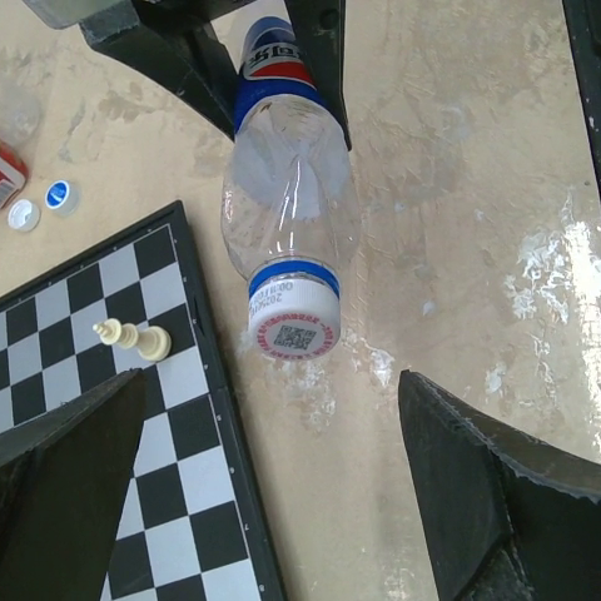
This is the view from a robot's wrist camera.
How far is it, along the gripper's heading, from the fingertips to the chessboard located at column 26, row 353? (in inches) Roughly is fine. 6 inches.
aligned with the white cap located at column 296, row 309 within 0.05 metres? Yes.
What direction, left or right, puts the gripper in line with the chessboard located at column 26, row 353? Left.
